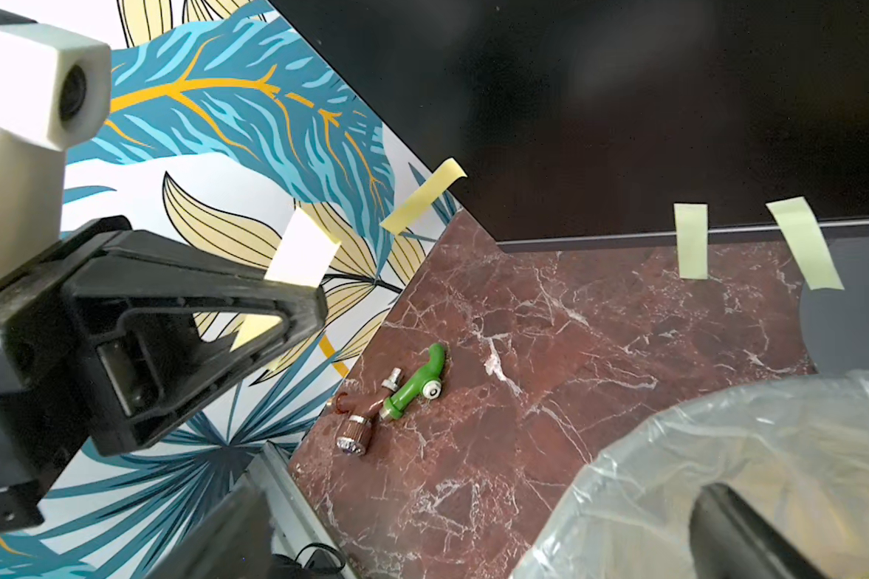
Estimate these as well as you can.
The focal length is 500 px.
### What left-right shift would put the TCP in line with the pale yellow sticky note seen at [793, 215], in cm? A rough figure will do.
Maybe 18 cm right.

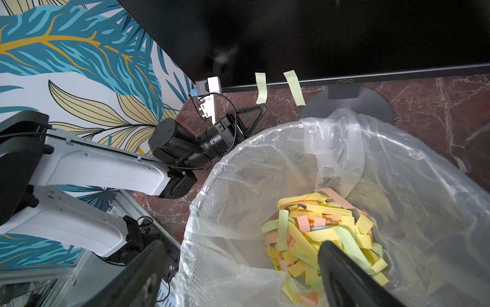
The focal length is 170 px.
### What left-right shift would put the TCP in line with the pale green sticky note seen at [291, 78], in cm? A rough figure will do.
Maybe 8 cm right.

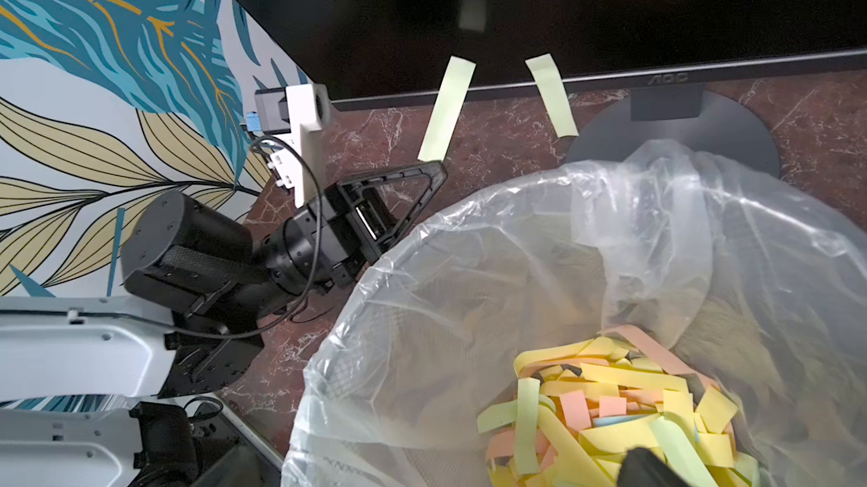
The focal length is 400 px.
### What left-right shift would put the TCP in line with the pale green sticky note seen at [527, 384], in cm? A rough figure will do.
Maybe 7 cm right.

